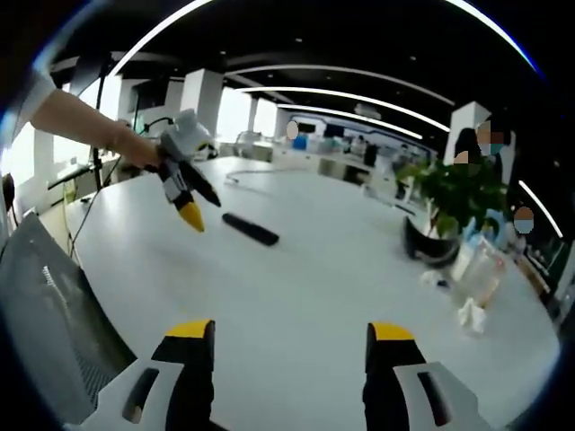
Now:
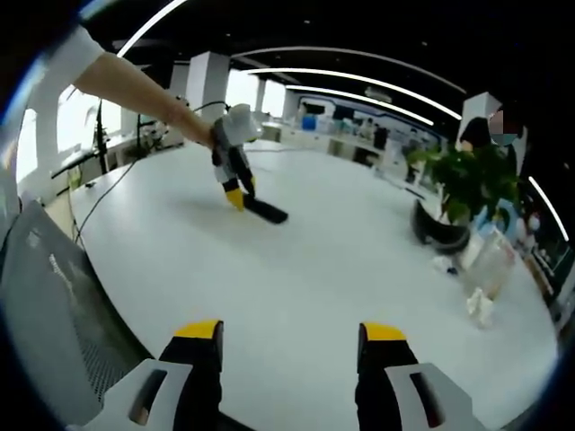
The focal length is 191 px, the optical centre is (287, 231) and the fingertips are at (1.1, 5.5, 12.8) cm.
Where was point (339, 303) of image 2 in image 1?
[330, 317]
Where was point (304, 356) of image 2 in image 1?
[297, 367]
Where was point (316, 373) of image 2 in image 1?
[310, 382]
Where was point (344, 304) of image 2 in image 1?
[336, 318]
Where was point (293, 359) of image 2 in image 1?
[287, 369]
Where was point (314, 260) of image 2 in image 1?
[304, 279]
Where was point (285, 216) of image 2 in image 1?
[276, 237]
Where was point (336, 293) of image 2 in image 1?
[327, 308]
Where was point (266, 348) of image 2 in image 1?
[260, 359]
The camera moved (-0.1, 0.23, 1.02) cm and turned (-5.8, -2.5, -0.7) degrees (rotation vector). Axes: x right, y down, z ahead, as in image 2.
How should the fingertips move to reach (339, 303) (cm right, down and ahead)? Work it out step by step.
Same point in image 1: (330, 317)
Lens distortion: small
Without the rotation = (330, 317) rotated by (5.8, 2.5, 0.7) degrees = (336, 296)
Parallax in y = 296 - 303 = -7 px, too small to triangulate
Depth by eye ≈ 22.9 cm
Right of the camera ≈ 6.7 cm
Down from the camera ≈ 9.4 cm
Offset = (right, down, depth) - fingertips = (6.7, 9.4, 22.9) - (1.1, 5.5, 12.8) = (5.6, 3.9, 10.1) cm
If I closed now, would that point be between the fingertips? no
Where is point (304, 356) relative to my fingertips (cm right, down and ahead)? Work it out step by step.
Same point in image 1: (297, 367)
Lens distortion: too large to triangulate
Depth by eye ≈ 16.6 cm
Right of the camera ≈ 1.7 cm
Down from the camera ≈ 13.0 cm
Offset = (right, down, depth) - fingertips = (1.7, 13.0, 16.6) - (1.1, 5.5, 12.8) = (0.6, 7.5, 3.8) cm
If I closed now, would that point be between the fingertips? no
